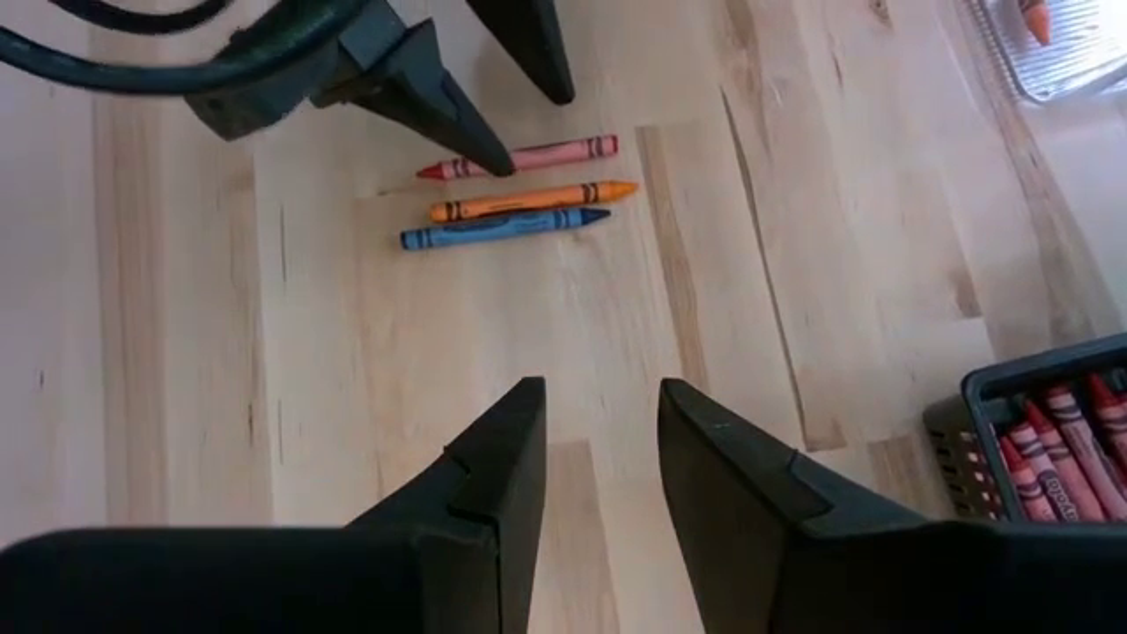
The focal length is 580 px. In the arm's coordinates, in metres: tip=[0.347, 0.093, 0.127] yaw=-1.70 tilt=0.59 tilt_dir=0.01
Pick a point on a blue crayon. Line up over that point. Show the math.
Blue crayon: pixel (499, 228)
Where the gripper would land: (613, 428)
Error right in the image ≈ -0.048 m
Error up in the image ≈ 0.085 m
Image right, in the arm's axes = (cos(yaw), sin(yaw)) = (cos(-1.70), sin(-1.70)) = (-0.129, -0.992)
Image up, in the arm's axes = (-sin(yaw), cos(yaw)) = (0.992, -0.129)
Move = error right × image right + error up × image up = -0.048 × (-0.129, -0.992) + 0.085 × (0.992, -0.129) = (0.091, 0.037) m
New position = tip + move = (0.347, 0.093) + (0.091, 0.037) = (0.438, 0.130) m
Distance to move = √(0.091² + 0.037²) = 0.098 m
Lined up before the move (within 0.02 m)? 0.098 ≥ 0.02, so no
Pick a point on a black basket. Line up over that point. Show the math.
Black basket: pixel (972, 416)
Where the gripper would land: (613, 428)
Error right in the image ≈ 0.116 m
Error up in the image ≈ 0.002 m
Image right, in the arm's axes = (cos(yaw), sin(yaw)) = (cos(-1.70), sin(-1.70)) = (-0.129, -0.992)
Image up, in the arm's axes = (-sin(yaw), cos(yaw)) = (0.992, -0.129)
Move = error right × image right + error up × image up = 0.116 × (-0.129, -0.992) + 0.002 × (0.992, -0.129) = (-0.013, -0.115) m
New position = tip + move = (0.347, 0.093) + (-0.013, -0.115) = (0.334, -0.022) m
Distance to move = √((-0.013)² + (-0.115)²) = 0.116 m
Lined up before the move (within 0.02 m)? 0.116 ≥ 0.02, so no
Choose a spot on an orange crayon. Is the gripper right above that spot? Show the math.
Orange crayon: pixel (585, 194)
Where the gripper would land: (613, 428)
Error right in the image ≈ -0.011 m
Error up in the image ≈ 0.099 m
Image right, in the arm's axes = (cos(yaw), sin(yaw)) = (cos(-1.70), sin(-1.70)) = (-0.129, -0.992)
Image up, in the arm's axes = (-sin(yaw), cos(yaw)) = (0.992, -0.129)
Move = error right × image right + error up × image up = -0.011 × (-0.129, -0.992) + 0.099 × (0.992, -0.129) = (0.100, -0.002) m
New position = tip + move = (0.347, 0.093) + (0.100, -0.002) = (0.447, 0.091) m
Distance to move = √(0.100² + (-0.002)²) = 0.100 m
Lined up (within 0.02 m)? 0.100 ≥ 0.02, so no
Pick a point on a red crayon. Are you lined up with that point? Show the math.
Red crayon: pixel (1078, 486)
Where the gripper would land: (613, 428)
Error right in the image ≈ 0.176 m
Error up in the image ≈ -0.022 m
Image right, in the arm's axes = (cos(yaw), sin(yaw)) = (cos(-1.70), sin(-1.70)) = (-0.129, -0.992)
Image up, in the arm's axes = (-sin(yaw), cos(yaw)) = (0.992, -0.129)
Move = error right × image right + error up × image up = 0.176 × (-0.129, -0.992) + (-0.022) × (0.992, -0.129) = (-0.045, -0.172) m
New position = tip + move = (0.347, 0.093) + (-0.045, -0.172) = (0.302, -0.079) m
Distance to move = √((-0.045)² + (-0.172)²) = 0.178 m
Lined up (within 0.02 m)? 0.178 ≥ 0.02, so no
